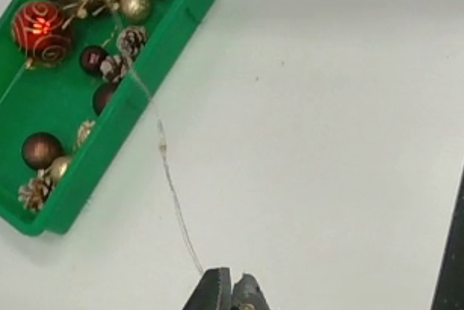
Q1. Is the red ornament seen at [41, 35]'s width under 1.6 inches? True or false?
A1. False

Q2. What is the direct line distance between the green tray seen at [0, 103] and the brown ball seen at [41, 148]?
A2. About 6.0 inches

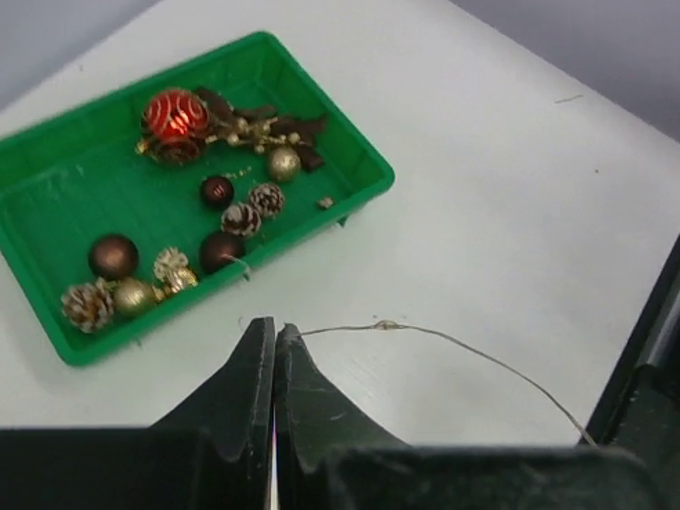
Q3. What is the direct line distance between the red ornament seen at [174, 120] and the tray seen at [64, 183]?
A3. About 5.5 inches

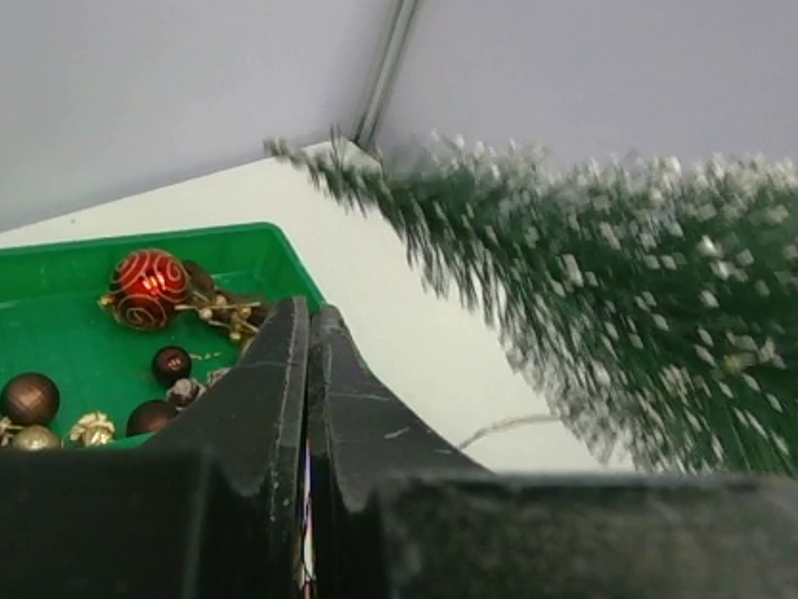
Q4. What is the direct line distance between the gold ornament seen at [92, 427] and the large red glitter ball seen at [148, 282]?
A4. About 5.8 inches

